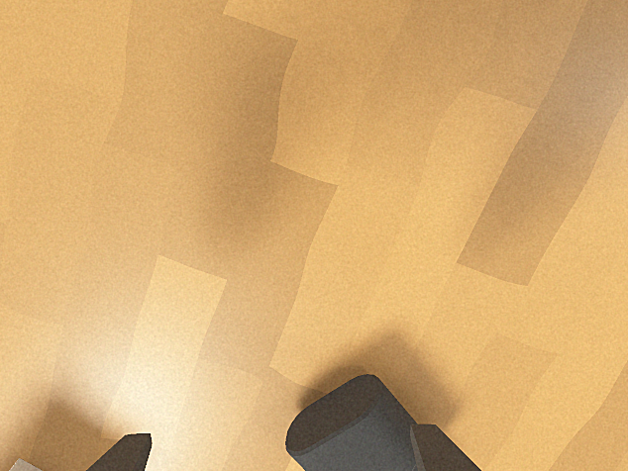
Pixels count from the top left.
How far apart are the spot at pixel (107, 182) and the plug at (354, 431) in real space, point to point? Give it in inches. 4.3 inches
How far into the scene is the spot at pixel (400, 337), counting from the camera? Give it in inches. 7.5 inches
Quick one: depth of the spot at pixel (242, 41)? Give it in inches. 6.1 inches
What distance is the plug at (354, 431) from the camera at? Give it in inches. 7.0 inches
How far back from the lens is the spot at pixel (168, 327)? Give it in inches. 7.4 inches
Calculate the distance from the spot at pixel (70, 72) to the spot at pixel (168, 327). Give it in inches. 3.4 inches
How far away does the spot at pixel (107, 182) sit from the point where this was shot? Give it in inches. 6.7 inches
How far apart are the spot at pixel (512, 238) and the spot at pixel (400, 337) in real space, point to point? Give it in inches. 2.0 inches
